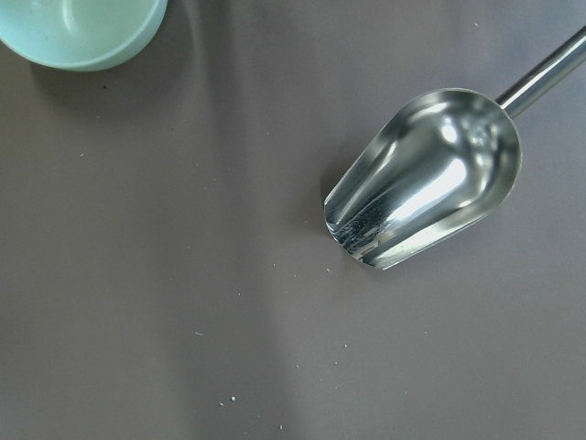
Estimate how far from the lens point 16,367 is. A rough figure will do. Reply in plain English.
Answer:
Maybe 35 cm.
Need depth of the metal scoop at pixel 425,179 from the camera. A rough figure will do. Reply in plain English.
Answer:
Estimated at 31 cm.
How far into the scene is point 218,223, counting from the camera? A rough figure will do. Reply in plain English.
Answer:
Estimated at 34 cm.
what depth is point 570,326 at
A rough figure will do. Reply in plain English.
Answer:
The camera is 33 cm from point 570,326.
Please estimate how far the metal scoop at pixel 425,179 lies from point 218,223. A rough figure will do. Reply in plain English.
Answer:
Estimated: 16 cm.
